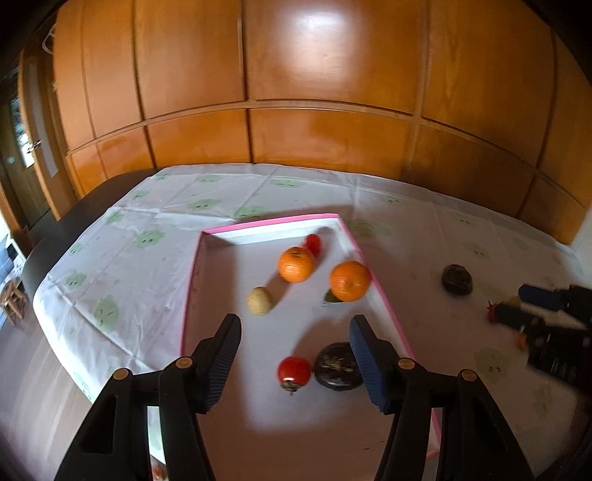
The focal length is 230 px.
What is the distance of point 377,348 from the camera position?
8.4cm

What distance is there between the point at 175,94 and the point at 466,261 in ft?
2.49

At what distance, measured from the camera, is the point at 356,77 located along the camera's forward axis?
34.3cm

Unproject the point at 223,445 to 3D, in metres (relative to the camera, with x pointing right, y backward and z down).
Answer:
(-0.056, -0.128, 0.149)

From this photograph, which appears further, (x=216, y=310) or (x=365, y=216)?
(x=365, y=216)

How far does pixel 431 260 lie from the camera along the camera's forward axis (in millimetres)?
281

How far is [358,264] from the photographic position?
0.22 m

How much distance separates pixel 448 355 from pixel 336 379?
133mm

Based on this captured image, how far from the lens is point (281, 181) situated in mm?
441

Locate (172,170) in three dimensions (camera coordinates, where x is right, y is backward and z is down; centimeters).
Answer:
(-34.4, -54.5, -24.7)

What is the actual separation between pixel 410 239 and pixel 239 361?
11.27 inches

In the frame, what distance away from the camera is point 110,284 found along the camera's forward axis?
0.25 meters

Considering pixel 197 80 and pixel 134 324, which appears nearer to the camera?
pixel 134 324

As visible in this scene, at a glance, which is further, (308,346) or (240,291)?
(240,291)

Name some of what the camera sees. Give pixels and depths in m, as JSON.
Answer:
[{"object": "red fruit", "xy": [313, 244], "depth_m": 0.269}, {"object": "tomato", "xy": [293, 371], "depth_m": 0.158}, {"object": "dark round fruit", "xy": [339, 366], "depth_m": 0.158}, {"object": "pale yellowish fruit", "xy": [259, 300], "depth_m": 0.209}, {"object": "pink-rimmed tray", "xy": [194, 285], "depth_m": 0.224}]

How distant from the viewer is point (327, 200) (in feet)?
1.27

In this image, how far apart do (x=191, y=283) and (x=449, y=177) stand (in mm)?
559

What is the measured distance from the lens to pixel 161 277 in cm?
26.4
